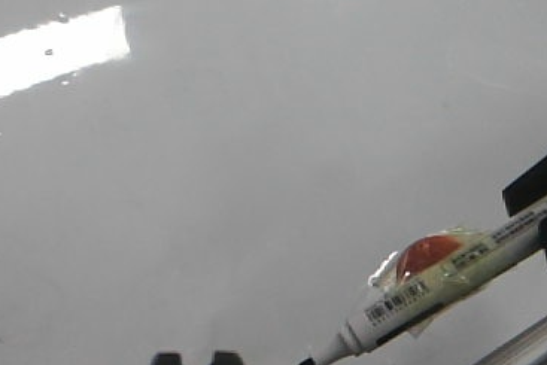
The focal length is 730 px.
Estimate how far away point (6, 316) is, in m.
0.321
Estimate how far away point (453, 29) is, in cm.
50.8
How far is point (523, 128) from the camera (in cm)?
50.6
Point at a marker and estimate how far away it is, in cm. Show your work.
Position in the image: (449, 279)
Edges: (436, 245), (465, 297)
Size in pixels = sqrt((465 - 436)^2 + (297 - 245)^2) = 60 px
Real size ≈ 2.2 cm
Depth = focal length * real size / size in pixels = 730 * 2.2 / 60 = 26.8 cm
